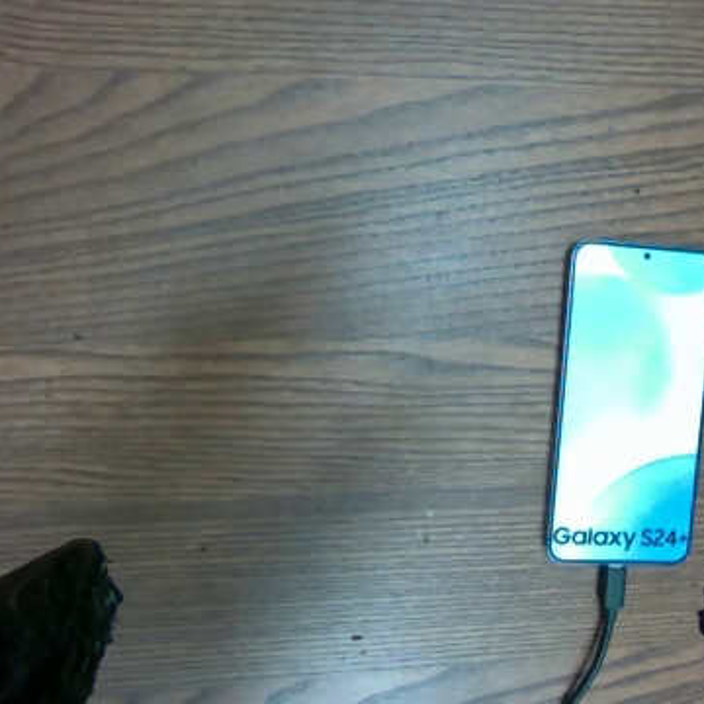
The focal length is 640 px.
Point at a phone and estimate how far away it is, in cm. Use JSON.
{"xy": [640, 315], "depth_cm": 30.7}
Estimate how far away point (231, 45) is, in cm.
28.1
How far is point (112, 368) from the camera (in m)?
0.283
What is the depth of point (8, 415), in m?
0.279
